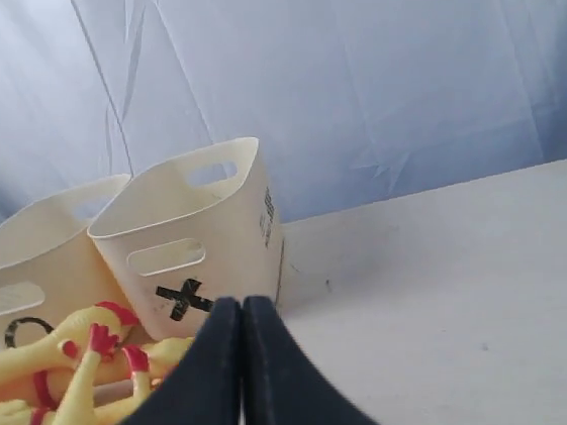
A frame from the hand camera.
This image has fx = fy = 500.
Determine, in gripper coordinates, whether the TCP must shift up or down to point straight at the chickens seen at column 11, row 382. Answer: down
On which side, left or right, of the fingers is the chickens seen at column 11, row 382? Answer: left
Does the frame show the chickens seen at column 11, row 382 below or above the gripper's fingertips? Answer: below
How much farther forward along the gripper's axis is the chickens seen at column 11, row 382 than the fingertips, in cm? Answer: 25.8 centimetres
